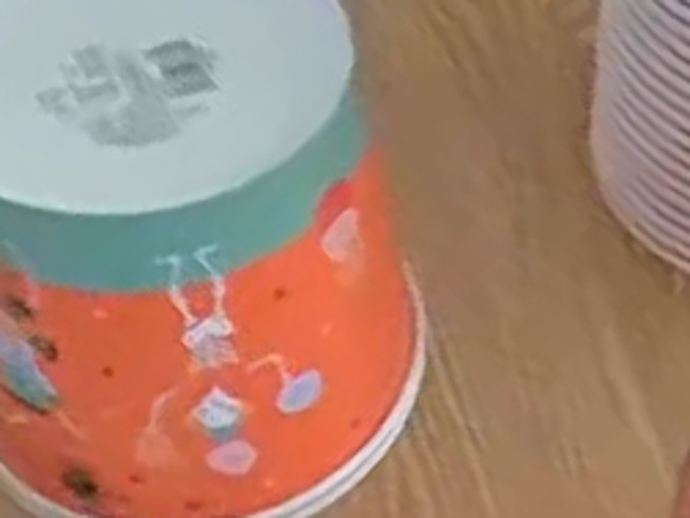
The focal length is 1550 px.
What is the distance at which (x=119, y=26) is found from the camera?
485 millimetres

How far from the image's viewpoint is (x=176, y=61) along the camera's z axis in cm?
47.4

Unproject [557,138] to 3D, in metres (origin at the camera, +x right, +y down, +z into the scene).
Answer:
(0.089, -0.051, 0.646)

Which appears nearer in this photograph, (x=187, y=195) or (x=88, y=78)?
(x=187, y=195)

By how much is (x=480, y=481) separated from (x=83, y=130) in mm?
185

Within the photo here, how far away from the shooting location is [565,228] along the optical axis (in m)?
0.613

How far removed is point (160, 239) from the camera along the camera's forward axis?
0.430 m

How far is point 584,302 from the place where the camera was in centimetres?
58.5

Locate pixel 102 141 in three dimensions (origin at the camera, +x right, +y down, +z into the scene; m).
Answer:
(-0.070, -0.034, 0.451)

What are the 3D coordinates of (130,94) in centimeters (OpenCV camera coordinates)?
(-6.4, -4.9, 46.6)

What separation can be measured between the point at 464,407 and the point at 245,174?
16.1 cm

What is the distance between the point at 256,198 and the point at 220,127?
0.091 ft

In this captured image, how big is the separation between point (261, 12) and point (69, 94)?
0.064 metres

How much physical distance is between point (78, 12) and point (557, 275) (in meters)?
0.216

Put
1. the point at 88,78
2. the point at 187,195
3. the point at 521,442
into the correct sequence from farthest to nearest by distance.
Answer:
the point at 521,442
the point at 88,78
the point at 187,195

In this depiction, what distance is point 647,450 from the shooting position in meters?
0.533

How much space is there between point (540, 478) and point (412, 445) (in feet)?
0.150

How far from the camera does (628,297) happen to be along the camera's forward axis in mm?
583

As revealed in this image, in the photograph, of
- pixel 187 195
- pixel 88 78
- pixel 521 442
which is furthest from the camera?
pixel 521 442

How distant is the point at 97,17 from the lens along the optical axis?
48.7cm

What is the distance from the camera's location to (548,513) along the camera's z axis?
523 mm
